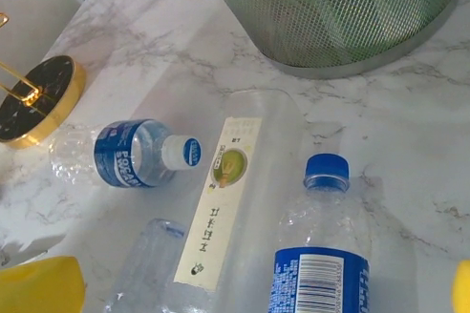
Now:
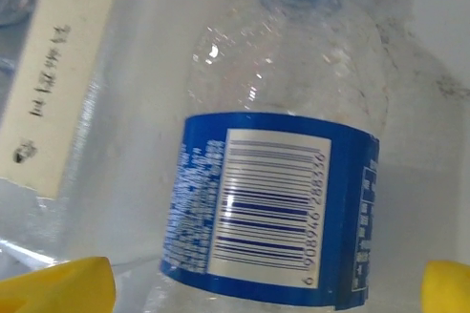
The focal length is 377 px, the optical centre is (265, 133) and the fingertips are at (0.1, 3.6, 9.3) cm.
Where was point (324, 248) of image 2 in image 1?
[344, 305]
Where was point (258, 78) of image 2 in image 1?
[310, 232]
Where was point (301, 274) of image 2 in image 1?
out of view
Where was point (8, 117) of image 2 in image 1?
[186, 252]
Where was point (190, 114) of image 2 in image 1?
[279, 249]
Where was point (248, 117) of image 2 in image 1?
[308, 249]
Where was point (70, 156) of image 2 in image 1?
[222, 270]
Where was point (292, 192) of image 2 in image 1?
[328, 280]
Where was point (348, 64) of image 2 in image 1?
[348, 225]
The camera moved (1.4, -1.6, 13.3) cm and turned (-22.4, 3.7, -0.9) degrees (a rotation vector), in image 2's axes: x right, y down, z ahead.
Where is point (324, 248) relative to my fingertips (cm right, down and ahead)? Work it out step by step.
In image 1: (344, 305)
Lens distortion: small
Without the rotation = (344, 305) rotated by (22.4, -3.7, 0.9) degrees = (311, 147)
Shift in y = 147 - 248 = -101 px
Pixels from centre = 147 - 133 = 14 px
Depth = (focal length · move down - pixels from centre · move ahead) / shift = (377 · (-1.6) - 14 · 13.3) / (-101) = (-603.2 - 186.2) / (-101) = -789.4 / (-101) = 7.8 cm
Right of the camera = (x - centre x) · depth / focal length = (324 - 265) · 7.8 / 377 = 1.2 cm
Down from the camera = (y - centre y) · depth / focal length = (248 - 133) · 7.8 / 377 = 2.4 cm
Offset = (right, down, depth) - fingertips = (1.2, 2.4, 7.8) - (0.1, 3.6, 9.3) = (1.1, -1.2, -1.5) cm
Would the fingertips close on that exact spot? maybe
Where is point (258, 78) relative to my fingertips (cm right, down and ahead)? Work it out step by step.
In image 1: (310, 232)
Lens distortion: small, but the shift is too small to rely on once the turn is undone
Depth ≈ 9.4 cm
Right of the camera = (x - centre x) · depth / focal length = (258 - 265) · 9.4 / 377 = -0.2 cm
Down from the camera = (y - centre y) · depth / focal length = (78 - 133) · 9.4 / 377 = -1.4 cm
Offset = (right, down, depth) - fingertips = (-0.2, -1.4, 9.4) - (0.1, 3.6, 9.3) = (-0.3, -5.0, 0.1) cm
Would the fingertips close on that exact spot? no
